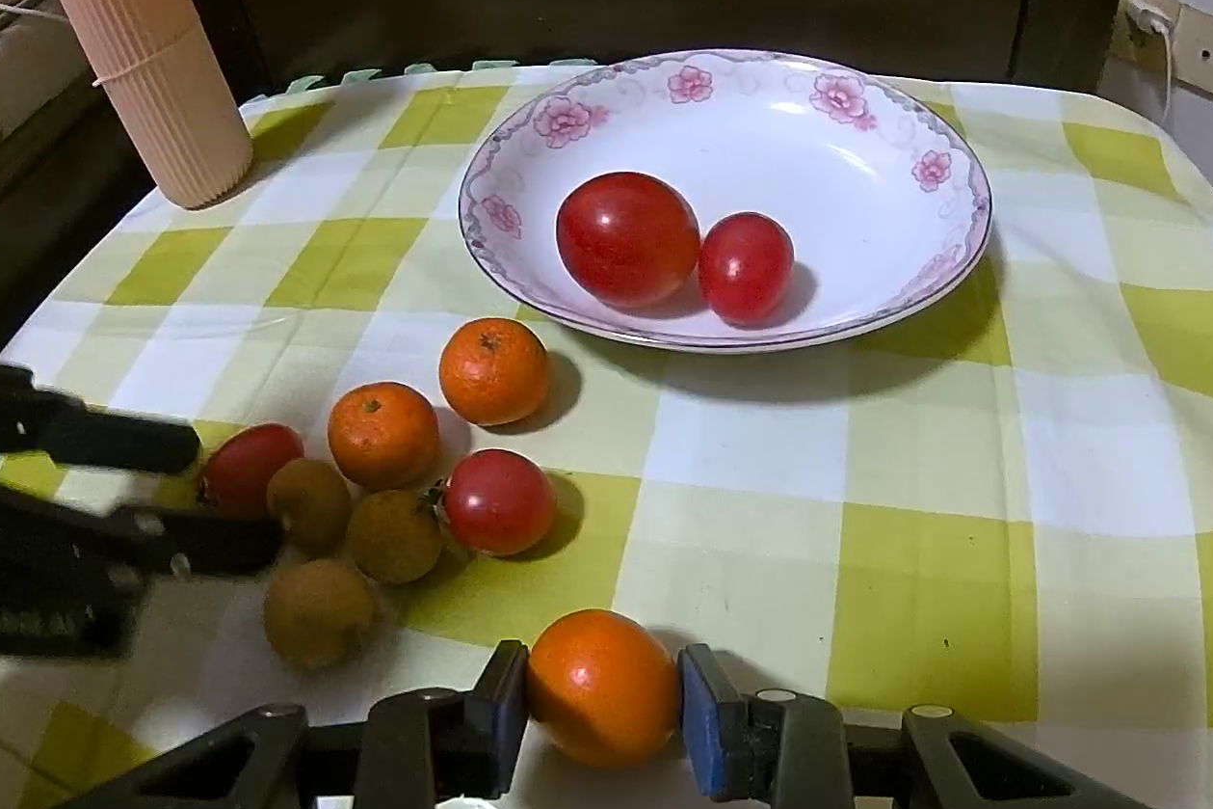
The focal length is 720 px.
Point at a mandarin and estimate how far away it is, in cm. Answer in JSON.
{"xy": [602, 687], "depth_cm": 12.8}
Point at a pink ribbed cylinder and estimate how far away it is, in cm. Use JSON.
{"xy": [145, 33], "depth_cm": 23.0}
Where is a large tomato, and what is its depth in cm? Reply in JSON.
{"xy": [626, 238], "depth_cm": 20.0}
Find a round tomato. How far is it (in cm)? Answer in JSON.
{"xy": [497, 501], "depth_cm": 18.1}
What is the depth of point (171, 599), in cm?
19.9
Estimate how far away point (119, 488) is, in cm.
22.5
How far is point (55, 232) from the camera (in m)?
0.328
